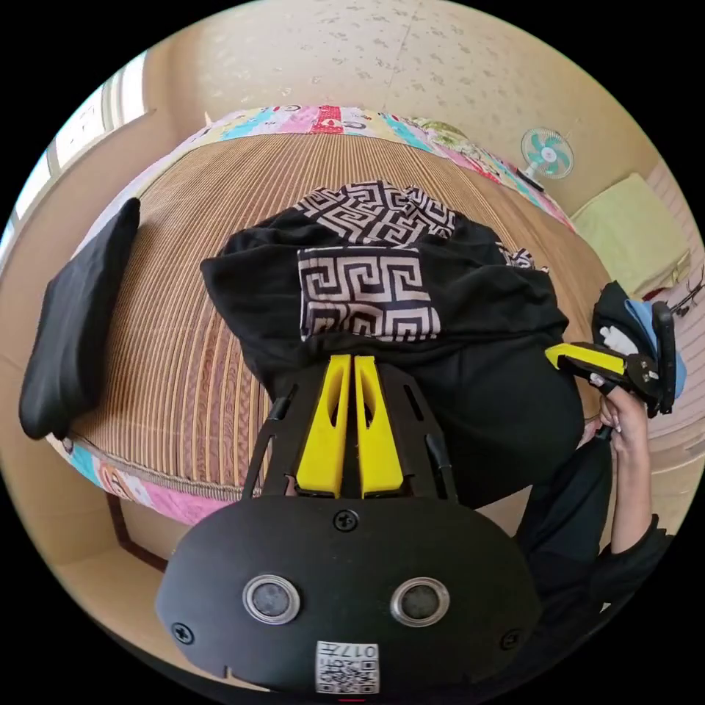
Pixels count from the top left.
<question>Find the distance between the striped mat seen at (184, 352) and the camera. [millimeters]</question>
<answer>162 millimeters.</answer>
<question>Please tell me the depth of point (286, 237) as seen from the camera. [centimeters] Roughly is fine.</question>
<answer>19 centimeters.</answer>
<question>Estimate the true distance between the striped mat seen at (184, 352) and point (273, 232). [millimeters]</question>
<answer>155 millimeters.</answer>
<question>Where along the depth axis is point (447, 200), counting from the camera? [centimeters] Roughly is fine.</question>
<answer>32 centimeters.</answer>
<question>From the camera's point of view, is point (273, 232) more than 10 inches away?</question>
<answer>No.</answer>
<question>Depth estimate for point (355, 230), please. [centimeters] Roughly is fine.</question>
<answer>22 centimeters.</answer>
